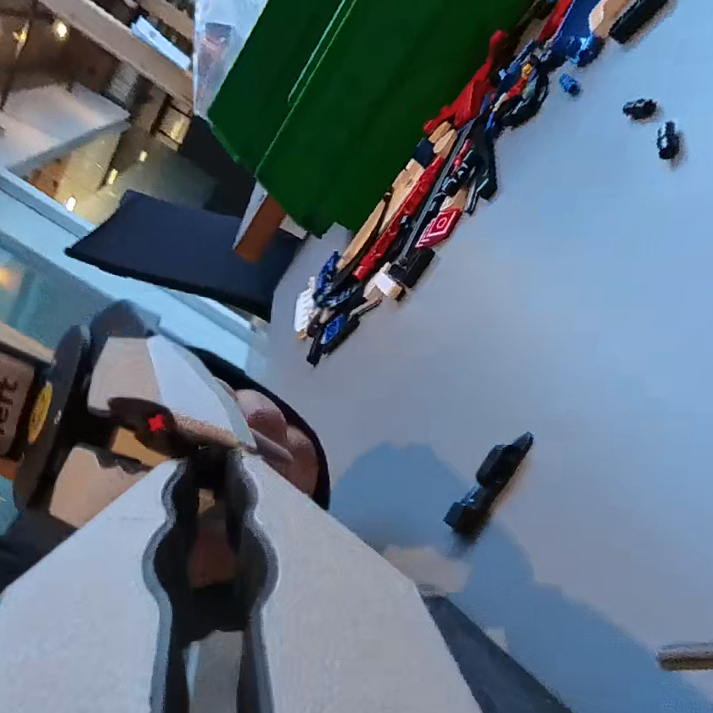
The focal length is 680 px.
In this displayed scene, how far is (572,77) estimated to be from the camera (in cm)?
41.3

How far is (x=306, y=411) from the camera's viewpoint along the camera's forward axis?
19.24 inches

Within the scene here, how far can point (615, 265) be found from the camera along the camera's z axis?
266 millimetres

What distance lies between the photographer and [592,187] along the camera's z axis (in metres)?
0.320

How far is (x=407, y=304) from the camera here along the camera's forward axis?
43.1cm

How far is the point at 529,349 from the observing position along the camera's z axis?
280mm

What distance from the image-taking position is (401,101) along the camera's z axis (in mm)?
582

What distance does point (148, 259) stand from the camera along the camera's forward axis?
1312mm

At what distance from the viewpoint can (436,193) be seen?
1.567ft
